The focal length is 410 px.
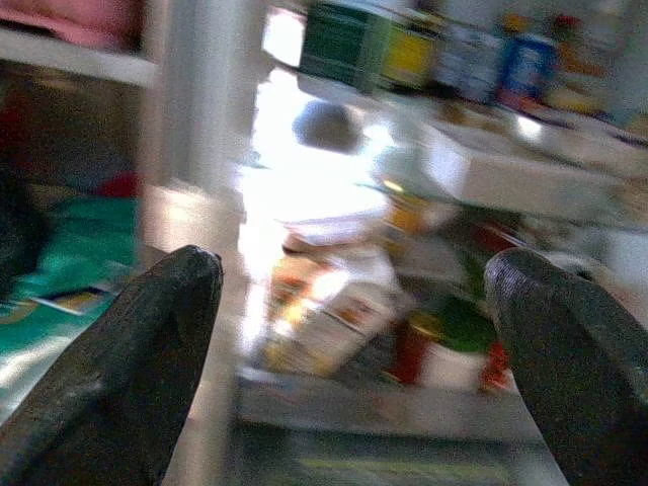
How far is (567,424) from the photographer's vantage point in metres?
0.07

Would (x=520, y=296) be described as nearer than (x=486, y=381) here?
Yes

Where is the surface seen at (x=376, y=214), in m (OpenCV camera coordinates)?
(0.059, -0.027, 0.454)

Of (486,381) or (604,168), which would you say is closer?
(604,168)

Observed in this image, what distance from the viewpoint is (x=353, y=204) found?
0.45 meters

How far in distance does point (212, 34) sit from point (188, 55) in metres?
0.02

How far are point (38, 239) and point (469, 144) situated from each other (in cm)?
52.0

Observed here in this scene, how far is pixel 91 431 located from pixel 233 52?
0.653 feet

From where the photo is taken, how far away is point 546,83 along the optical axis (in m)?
0.57

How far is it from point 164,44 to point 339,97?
172mm

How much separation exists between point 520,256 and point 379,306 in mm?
375

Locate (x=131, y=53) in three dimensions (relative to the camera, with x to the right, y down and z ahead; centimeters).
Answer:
(-17.0, -16.5, 36.2)

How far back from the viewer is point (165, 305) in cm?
6.8

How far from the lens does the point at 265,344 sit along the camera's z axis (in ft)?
1.66

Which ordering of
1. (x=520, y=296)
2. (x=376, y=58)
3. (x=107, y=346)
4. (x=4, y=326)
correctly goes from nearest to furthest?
(x=107, y=346) → (x=520, y=296) → (x=376, y=58) → (x=4, y=326)

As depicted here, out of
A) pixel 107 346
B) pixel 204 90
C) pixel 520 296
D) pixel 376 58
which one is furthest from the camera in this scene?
pixel 376 58

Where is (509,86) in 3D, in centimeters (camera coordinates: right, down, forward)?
(26.7, -21.7, 57.9)

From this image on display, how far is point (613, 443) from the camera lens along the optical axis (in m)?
0.06

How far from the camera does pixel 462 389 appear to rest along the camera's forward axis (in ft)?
1.75

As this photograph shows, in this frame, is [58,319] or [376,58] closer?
[376,58]

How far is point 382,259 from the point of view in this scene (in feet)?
1.53

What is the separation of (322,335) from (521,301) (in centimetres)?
40.8

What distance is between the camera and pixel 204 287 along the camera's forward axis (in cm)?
8.6
